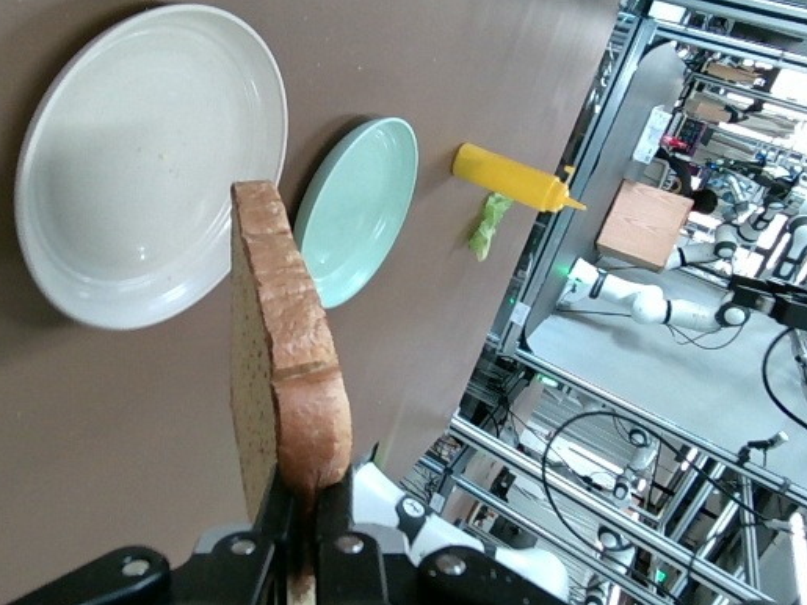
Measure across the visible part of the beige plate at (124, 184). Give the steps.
Physical span ~ 20.1 cm
Edges: (62, 313), (232, 15)
Span in the image = sqrt((232 - 62)**2 + (313 - 15)**2) = 343 px
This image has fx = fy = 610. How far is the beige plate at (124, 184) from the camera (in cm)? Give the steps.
Distance from the camera = focal length * physical span / span in the image = 610 * 20.1 / 343 = 35.7 cm
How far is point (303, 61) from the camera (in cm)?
46.7
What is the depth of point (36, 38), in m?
0.29
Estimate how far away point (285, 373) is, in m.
0.15
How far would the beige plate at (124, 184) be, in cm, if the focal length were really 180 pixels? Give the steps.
Distance from the camera = focal length * physical span / span in the image = 180 * 20.1 / 343 = 10.5 cm
